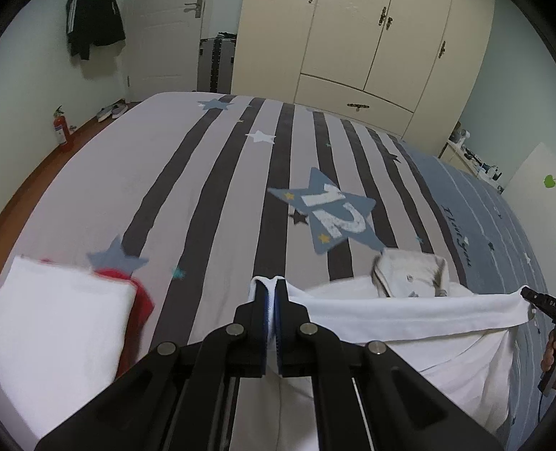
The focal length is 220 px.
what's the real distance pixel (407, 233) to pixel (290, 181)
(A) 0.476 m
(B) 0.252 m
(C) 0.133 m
B
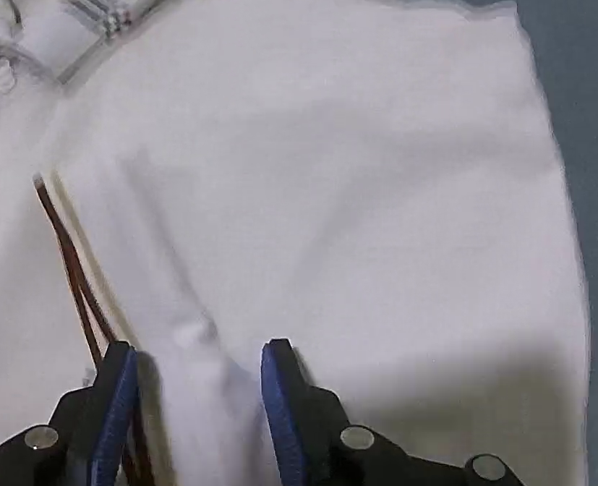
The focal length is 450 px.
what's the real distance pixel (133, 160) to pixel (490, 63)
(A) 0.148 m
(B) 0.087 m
A
